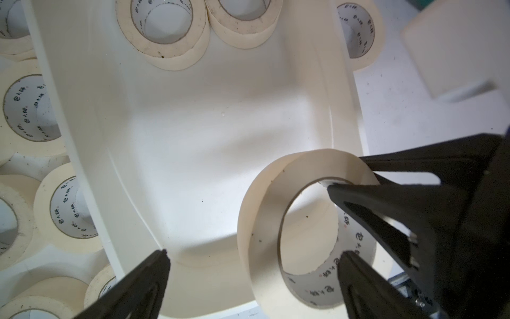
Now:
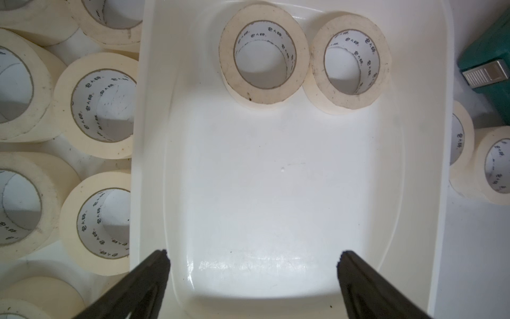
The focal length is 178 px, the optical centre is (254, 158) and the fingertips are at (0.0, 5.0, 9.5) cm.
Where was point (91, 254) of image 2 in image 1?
[75, 239]
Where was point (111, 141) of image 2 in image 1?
[54, 138]
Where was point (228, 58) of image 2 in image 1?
[129, 27]
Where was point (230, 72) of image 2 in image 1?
[136, 39]
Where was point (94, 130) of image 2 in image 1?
[39, 137]
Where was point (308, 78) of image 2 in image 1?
[211, 19]
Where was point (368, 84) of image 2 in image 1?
[268, 5]
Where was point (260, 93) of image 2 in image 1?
[170, 48]
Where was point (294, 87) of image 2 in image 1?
[199, 31]
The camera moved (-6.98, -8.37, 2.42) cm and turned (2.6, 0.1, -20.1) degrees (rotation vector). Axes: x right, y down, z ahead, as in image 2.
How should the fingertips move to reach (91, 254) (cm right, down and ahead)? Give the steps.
Match in image 1: (75, 239)
Lens distortion: small
Without the rotation = (75, 239) rotated by (-2.6, -0.1, 20.1) degrees = (53, 181)
Shift in y = 181 - 254 = -73 px
Pixels from centre = 181 - 158 = 23 px
Depth = (focal length × move down - pixels from centre × move ahead) / shift = (178 × (-8.37) - 23 × 2.42) / (-73) = (-1489.86 - 55.66) / (-73) = -1545.52 / (-73) = 21.2 cm
Right of the camera ≈ -19.4 cm
Down from the camera ≈ 10.7 cm
Offset = (right, down, depth) - fingertips = (-19.4, 10.7, 21.2) - (0.0, 5.0, 9.5) = (-19.4, 5.7, 11.7) cm
Would the fingertips close on that exact spot? no
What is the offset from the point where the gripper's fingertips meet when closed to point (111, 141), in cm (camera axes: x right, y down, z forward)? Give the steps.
Match in image 1: (54, 138)
Lens distortion: small
Without the rotation = (54, 138) rotated by (-2.6, -0.1, 20.1) degrees = (73, 79)
Shift in y = 79 - 141 = -62 px
Pixels from centre = 79 - 158 = -79 px
Depth = (focal length × move down - pixels from centre × move ahead) / shift = (178 × (-8.37) - (-79) × 2.42) / (-62) = (-1489.86 - (-191.18)) / (-62) = -1298.68 / (-62) = 20.9 cm
Right of the camera ≈ -16.7 cm
Down from the camera ≈ -1.8 cm
Offset = (right, down, depth) - fingertips = (-16.7, -1.8, 20.9) - (0.0, 5.0, 9.5) = (-16.7, -6.8, 11.4) cm
Would the fingertips close on that exact spot? no
